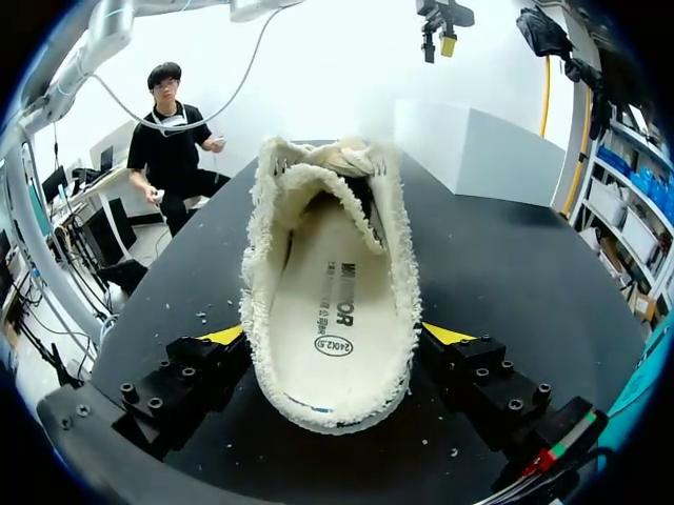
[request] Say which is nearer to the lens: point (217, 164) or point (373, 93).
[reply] Point (373, 93)
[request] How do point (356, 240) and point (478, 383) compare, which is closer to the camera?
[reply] Point (478, 383)
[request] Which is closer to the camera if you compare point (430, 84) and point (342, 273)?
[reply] Point (342, 273)
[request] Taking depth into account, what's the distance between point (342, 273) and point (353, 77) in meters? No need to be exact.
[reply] 1.36 meters
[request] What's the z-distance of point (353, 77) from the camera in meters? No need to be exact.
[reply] 1.02 meters
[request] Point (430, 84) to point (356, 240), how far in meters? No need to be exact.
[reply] 1.43 meters
